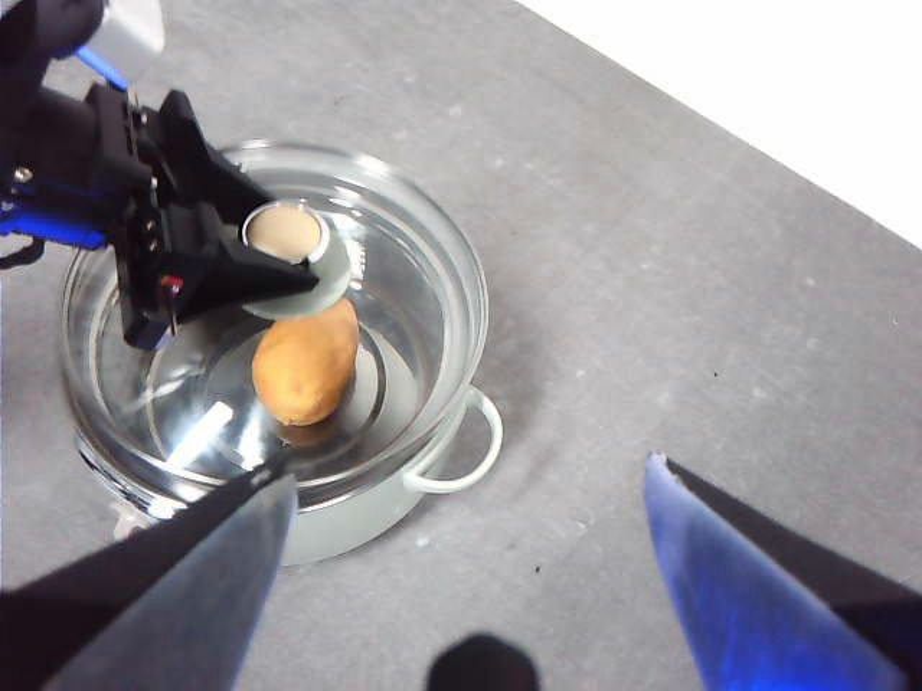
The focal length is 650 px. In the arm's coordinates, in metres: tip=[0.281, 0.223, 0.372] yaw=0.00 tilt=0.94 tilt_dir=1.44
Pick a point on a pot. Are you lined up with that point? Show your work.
Pot: at (339, 524)
Going straight down, the gripper lands at: (371, 661)
Gap right in the image ~ -0.030 m
Gap up in the image ~ 0.060 m
Image right, in the arm's axes = (cos(yaw), sin(yaw)) = (cos(0.00), sin(0.00)) = (1.000, 0.000)
Image up, in the arm's axes = (-sin(yaw), cos(yaw)) = (0.000, 1.000)
Move = gap right * image right + gap up * image up = -0.030 * (1.000, 0.000) + 0.060 * (0.000, 1.000) = (-0.030, 0.060) m
Goal = tip + move = (0.281, 0.223) + (-0.030, 0.060) = (0.251, 0.283) m
Distance to move = sqrt((-0.030)**2 + 0.060**2) = 0.067 m
Lined up (within 0.02 m)? 0.067 >= 0.02, so no
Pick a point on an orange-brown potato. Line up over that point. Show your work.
Orange-brown potato: at (304, 359)
Going straight down, the gripper lands at: (371, 661)
Gap right in the image ~ -0.063 m
Gap up in the image ~ 0.160 m
Image right, in the arm's axes = (cos(yaw), sin(yaw)) = (cos(0.00), sin(0.00)) = (1.000, 0.000)
Image up, in the arm's axes = (-sin(yaw), cos(yaw)) = (0.000, 1.000)
Move = gap right * image right + gap up * image up = -0.063 * (1.000, 0.000) + 0.160 * (0.000, 1.000) = (-0.063, 0.160) m
Goal = tip + move = (0.281, 0.223) + (-0.063, 0.160) = (0.218, 0.383) m
Distance to move = sqrt((-0.063)**2 + 0.160**2) = 0.172 m
Lined up before moving (within 0.02 m)? 0.172 >= 0.02, so no
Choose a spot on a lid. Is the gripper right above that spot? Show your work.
Lid: at (411, 274)
Going straight down, the gripper lands at: (371, 661)
Gap right in the image ~ -0.001 m
Gap up in the image ~ 0.221 m
Image right, in the arm's axes = (cos(yaw), sin(yaw)) = (cos(0.00), sin(0.00)) = (1.000, 0.000)
Image up, in the arm's axes = (-sin(yaw), cos(yaw)) = (0.000, 1.000)
Move = gap right * image right + gap up * image up = -0.001 * (1.000, 0.000) + 0.221 * (0.000, 1.000) = (-0.001, 0.221) m
Goal = tip + move = (0.281, 0.223) + (-0.001, 0.221) = (0.280, 0.444) m
Distance to move = sqrt((-0.001)**2 + 0.221**2) = 0.221 m
Lined up (within 0.02 m)? 0.221 >= 0.02, so no
